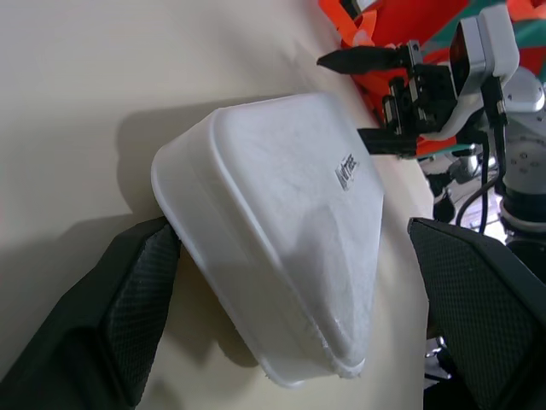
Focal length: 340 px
Which is further off, pixel (508, 377) or pixel (219, 346)?
My answer is pixel (219, 346).
Where along the depth axis is pixel (455, 278), counting from the camera?
Pixel (455, 278) sits about 3 in away.
Please tell me the depth of pixel (487, 42) as seen from the camera.
About 8 in.
what is distance of pixel (144, 369) to the camera
The camera is 3 in from pixel (144, 369).
distance from camera to pixel (226, 140)?
The camera is 3 in from pixel (226, 140).
Can you tell how far pixel (37, 249) is from the camera?
Close to 3 in.
Estimate the true distance between pixel (487, 42) and pixel (37, 249).
Close to 10 in.
